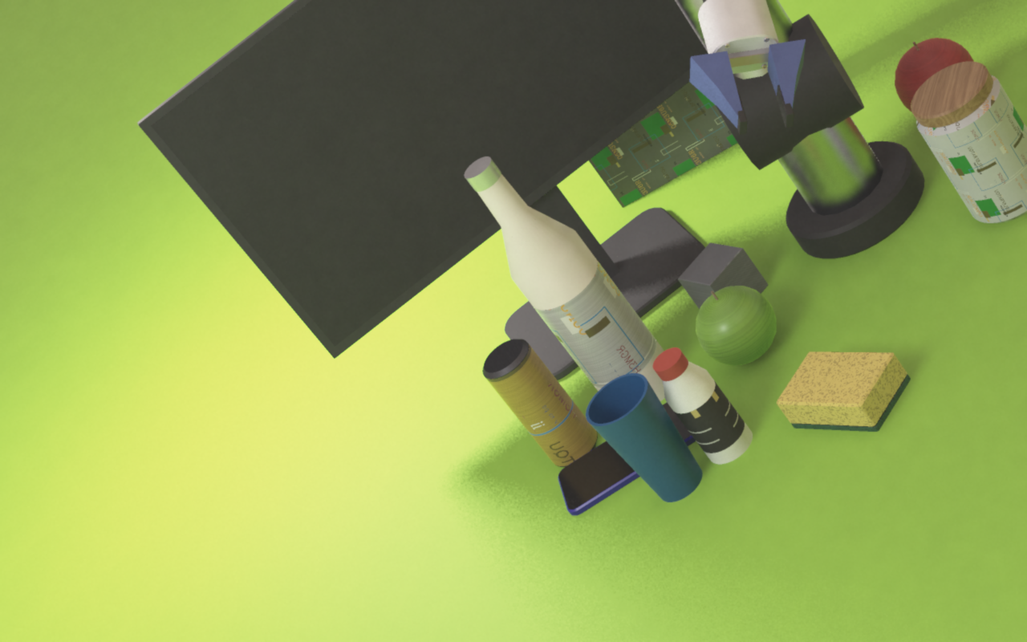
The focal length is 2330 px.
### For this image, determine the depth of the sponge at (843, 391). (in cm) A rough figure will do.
206 cm

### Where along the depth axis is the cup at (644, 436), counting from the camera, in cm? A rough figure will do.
209 cm

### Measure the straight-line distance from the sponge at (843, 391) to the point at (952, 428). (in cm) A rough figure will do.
11 cm

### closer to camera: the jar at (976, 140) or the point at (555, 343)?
The jar at (976, 140)

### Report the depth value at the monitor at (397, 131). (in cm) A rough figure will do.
235 cm

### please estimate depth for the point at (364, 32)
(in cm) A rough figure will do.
230 cm

